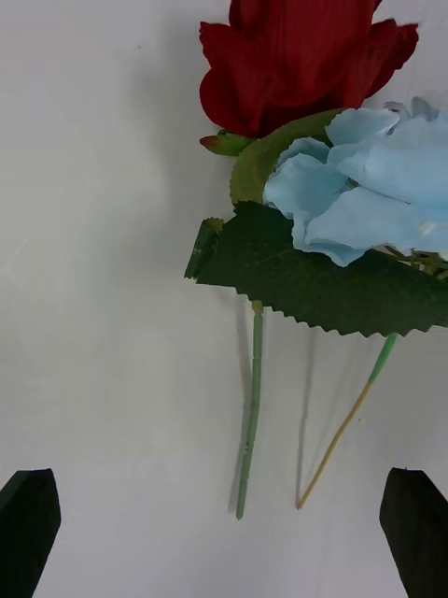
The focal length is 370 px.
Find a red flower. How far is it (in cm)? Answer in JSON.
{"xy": [299, 61], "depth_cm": 13.0}
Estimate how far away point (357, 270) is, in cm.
12.4
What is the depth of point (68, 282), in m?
0.193
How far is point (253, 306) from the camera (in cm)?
21.7
